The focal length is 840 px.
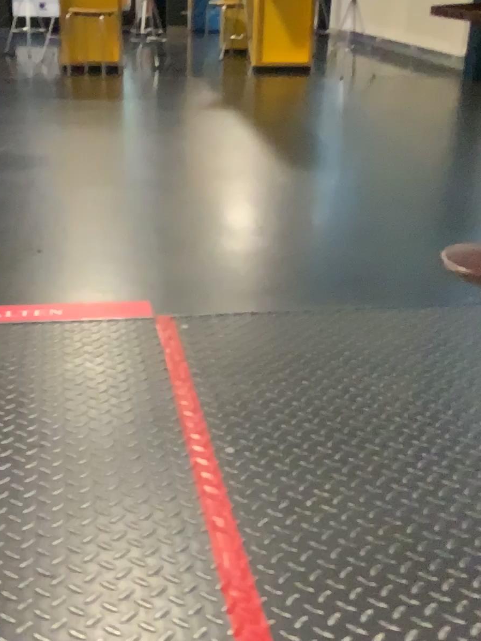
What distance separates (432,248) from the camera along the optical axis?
2.58 metres

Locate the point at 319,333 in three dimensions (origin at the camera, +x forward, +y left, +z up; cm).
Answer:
(198, -18, -3)

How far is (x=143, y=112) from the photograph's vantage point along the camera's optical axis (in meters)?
4.55

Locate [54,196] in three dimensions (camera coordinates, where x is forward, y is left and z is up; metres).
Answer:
(3.00, 0.66, 0.44)

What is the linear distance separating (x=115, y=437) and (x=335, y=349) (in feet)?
1.98

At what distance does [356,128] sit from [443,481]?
315 cm

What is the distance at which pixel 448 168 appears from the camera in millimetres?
3554

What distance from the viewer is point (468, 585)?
1187 millimetres

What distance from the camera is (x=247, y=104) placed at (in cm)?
485

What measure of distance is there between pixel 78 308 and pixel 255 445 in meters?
0.71

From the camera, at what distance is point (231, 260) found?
242 cm

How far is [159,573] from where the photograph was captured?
1184mm

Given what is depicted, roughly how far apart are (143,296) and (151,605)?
3.64ft

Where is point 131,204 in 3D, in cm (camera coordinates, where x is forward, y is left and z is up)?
(292, 38, 40)

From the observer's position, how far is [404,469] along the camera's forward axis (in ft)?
4.77

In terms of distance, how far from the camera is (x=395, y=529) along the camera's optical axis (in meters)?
1.30
